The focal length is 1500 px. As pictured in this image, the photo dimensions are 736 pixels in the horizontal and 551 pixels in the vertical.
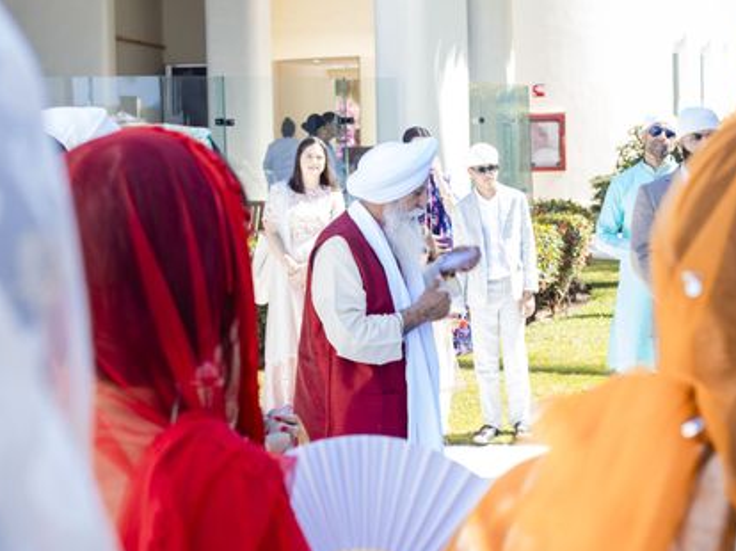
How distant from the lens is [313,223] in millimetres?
8732

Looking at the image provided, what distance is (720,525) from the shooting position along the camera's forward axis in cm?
181

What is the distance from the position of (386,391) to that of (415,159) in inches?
36.8

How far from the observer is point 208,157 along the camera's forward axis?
231cm

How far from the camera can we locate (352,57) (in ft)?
62.6

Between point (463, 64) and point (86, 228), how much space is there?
9.98 metres

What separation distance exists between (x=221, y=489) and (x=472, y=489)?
91 cm

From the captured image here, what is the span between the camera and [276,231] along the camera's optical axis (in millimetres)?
8775

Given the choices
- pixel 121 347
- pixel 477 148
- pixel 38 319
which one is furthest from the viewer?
pixel 477 148

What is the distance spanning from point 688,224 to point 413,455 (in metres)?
1.11

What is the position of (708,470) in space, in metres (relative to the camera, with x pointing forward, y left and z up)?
(1.85, -0.42, -0.24)

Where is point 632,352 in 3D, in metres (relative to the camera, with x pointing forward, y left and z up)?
(7.87, -1.38, -0.40)

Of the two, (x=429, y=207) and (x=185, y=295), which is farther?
(x=429, y=207)

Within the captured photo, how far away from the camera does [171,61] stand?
748 inches

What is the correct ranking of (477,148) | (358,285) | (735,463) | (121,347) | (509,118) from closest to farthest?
(735,463) < (121,347) < (358,285) < (477,148) < (509,118)

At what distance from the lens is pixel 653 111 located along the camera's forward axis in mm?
23027

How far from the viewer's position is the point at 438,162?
1072 cm

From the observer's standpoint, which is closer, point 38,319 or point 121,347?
point 38,319

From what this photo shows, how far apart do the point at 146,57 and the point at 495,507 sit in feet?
55.4

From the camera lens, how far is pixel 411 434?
5.90 m

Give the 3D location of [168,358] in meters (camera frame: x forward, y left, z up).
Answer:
(2.15, 0.28, -0.12)

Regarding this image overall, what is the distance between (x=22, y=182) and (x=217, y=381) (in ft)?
3.68
